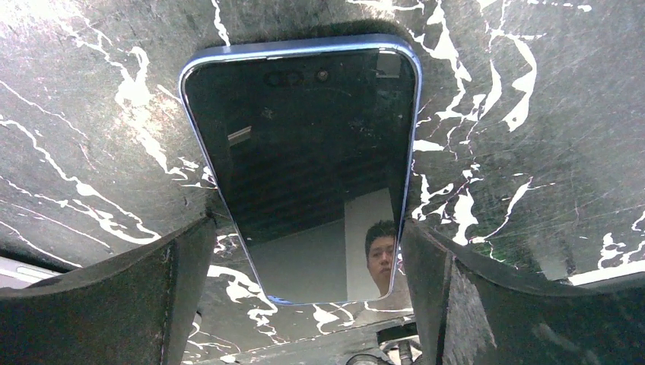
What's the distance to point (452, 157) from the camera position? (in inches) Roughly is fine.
5 in.

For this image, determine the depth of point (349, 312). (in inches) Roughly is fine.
8 in.

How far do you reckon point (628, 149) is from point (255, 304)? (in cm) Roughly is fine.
20 cm.

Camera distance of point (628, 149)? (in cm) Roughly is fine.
13 cm.

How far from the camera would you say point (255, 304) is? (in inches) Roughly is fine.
8 in.

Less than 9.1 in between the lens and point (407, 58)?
Yes.

